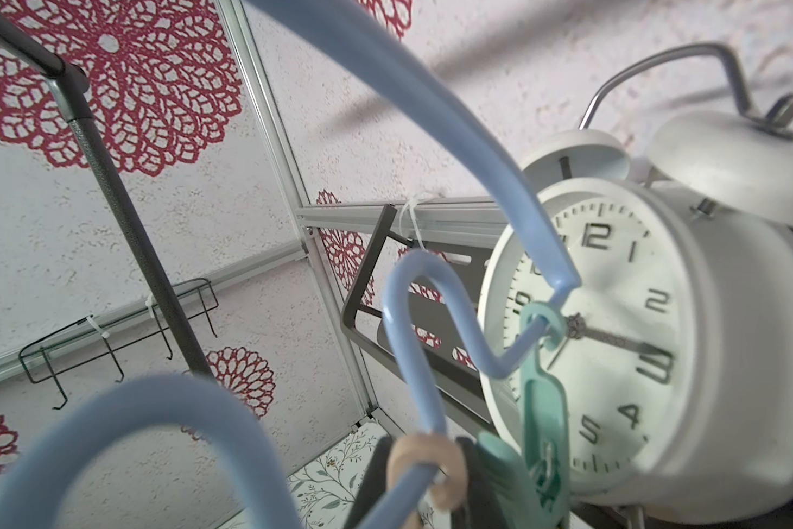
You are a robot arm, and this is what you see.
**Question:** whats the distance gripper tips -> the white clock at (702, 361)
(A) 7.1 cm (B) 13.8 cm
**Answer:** A

